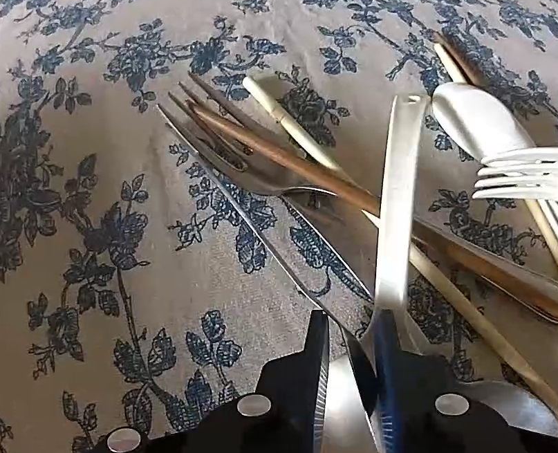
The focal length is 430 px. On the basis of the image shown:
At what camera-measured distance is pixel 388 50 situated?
194mm

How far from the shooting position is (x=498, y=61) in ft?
0.651

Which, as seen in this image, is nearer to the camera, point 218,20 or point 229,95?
point 229,95

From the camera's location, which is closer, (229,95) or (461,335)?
(461,335)

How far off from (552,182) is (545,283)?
6.3 cm

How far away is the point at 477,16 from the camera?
0.706 feet

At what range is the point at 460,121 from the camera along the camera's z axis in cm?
16.5

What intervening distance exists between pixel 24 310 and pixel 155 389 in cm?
5.8

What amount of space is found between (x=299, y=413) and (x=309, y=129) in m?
0.119

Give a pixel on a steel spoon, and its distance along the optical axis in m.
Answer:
(397,190), 0.118 m

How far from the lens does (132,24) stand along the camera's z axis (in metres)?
0.194

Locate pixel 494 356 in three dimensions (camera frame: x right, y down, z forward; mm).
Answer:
(76, 48, 134)

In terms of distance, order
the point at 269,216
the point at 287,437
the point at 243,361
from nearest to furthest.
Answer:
1. the point at 287,437
2. the point at 243,361
3. the point at 269,216

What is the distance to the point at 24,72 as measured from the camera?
179mm

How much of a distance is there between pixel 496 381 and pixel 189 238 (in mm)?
120

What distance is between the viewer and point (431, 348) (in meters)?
0.134

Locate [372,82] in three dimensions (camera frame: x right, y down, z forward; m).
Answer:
(0.041, -0.066, 0.183)

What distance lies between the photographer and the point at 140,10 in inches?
7.86
